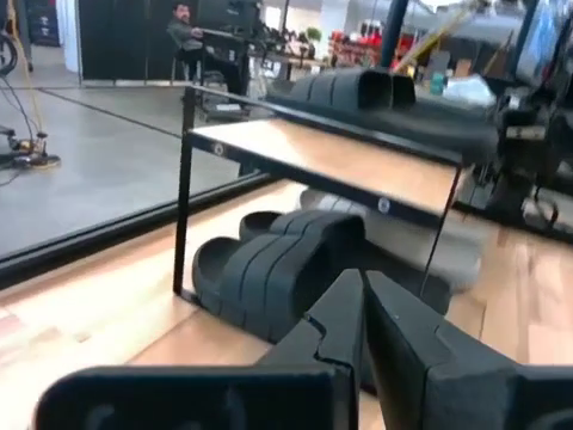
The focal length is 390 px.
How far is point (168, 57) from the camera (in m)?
4.33
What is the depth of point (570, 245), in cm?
66.8
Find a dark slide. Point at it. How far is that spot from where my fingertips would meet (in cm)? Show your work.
Where the fingertips would meet: pixel (363, 286), depth ~ 11.0 cm
Dark slide: pixel (387, 100), depth ~ 44.2 cm
Ahead = object depth - fingertip depth = 44.2 - 11.0 = 33.2 cm
Right of the fingertips ~ 5.8 cm
Down from the fingertips ~ -15.4 cm
Total distance = sqrt(ahead**2 + right**2 + down**2) = sqrt(33.2**2 + 5.8**2 + (-15.4)**2) = 37.1 cm
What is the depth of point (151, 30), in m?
4.18
